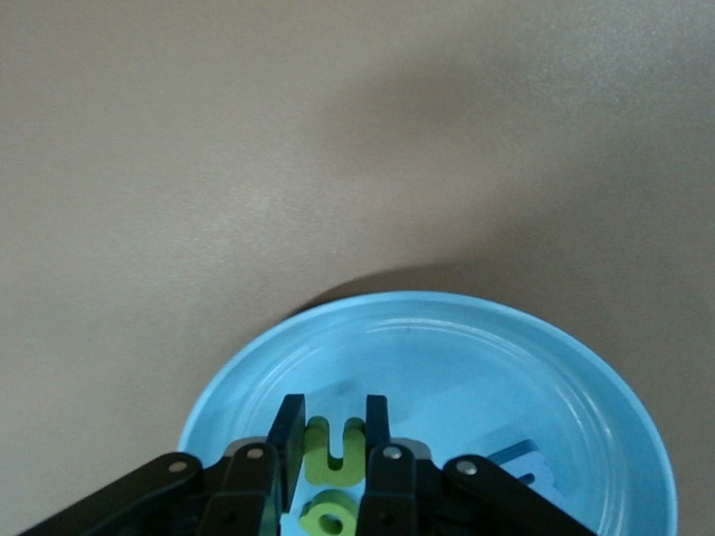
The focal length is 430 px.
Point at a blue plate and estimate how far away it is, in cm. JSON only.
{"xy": [477, 376], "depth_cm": 18.0}
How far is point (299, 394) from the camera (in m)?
0.160
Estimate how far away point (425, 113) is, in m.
0.164
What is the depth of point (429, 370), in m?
0.181
